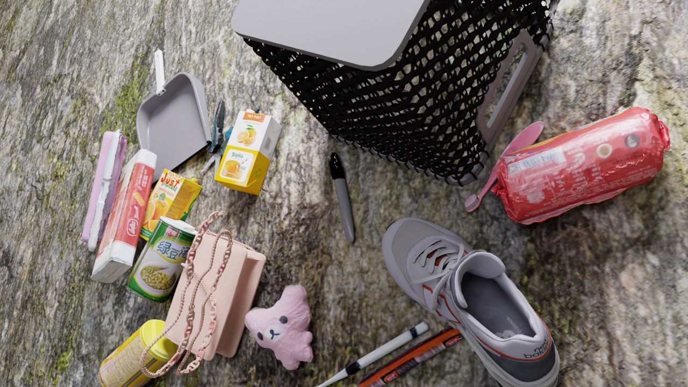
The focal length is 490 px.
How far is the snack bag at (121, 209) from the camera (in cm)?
79.7
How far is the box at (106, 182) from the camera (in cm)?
83.7
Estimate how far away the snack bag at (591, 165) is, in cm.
50.5
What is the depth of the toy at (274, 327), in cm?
62.3
